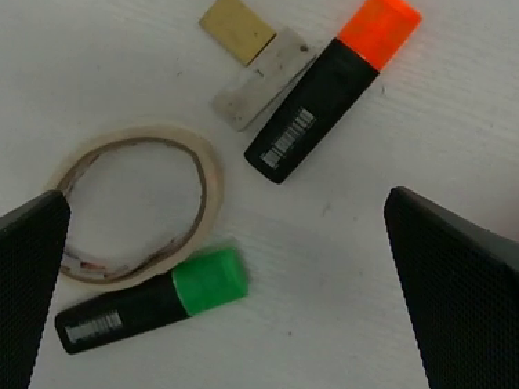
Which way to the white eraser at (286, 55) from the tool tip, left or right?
Right
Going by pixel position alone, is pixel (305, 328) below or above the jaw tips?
Below
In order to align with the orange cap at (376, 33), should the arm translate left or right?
Right
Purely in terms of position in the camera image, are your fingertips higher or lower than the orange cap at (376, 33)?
Lower
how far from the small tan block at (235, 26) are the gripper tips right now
5 inches
